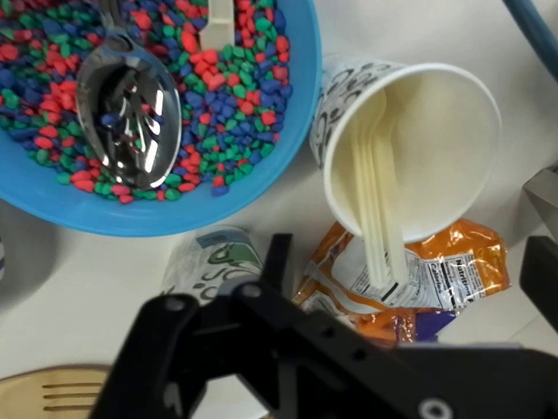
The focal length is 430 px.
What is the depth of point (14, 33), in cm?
19.7
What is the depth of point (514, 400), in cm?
8.2
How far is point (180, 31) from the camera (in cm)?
21.1
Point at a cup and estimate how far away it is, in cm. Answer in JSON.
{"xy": [444, 111], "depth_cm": 22.1}
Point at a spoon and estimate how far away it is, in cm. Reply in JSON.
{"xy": [127, 91], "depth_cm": 20.6}
